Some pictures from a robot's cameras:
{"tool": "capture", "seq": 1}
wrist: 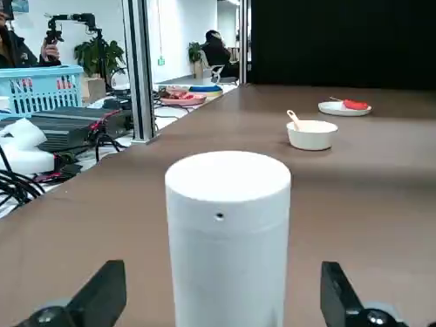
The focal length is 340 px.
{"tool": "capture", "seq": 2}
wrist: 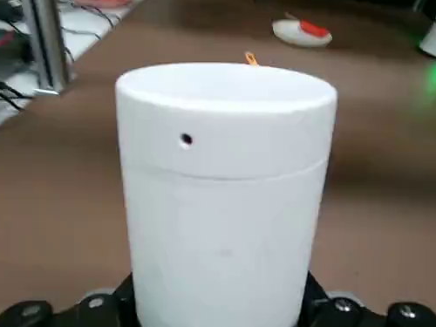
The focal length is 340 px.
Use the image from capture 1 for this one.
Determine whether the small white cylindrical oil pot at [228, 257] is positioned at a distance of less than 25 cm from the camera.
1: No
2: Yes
2: Yes
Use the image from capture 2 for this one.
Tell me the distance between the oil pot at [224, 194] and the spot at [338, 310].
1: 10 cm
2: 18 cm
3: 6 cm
3: 6 cm
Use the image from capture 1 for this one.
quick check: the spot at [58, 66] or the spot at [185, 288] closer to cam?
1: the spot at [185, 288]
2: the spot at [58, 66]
1: the spot at [185, 288]
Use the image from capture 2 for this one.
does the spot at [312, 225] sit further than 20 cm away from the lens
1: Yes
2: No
2: No
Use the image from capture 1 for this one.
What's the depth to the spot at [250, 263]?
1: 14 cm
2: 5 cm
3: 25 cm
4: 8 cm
1: 14 cm
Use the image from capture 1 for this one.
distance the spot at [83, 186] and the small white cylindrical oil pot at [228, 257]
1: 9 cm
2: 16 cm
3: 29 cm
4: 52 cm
4: 52 cm
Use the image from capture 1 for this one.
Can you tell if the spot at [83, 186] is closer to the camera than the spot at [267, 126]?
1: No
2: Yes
2: Yes
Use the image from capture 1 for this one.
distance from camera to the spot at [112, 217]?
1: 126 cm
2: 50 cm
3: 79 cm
2: 50 cm
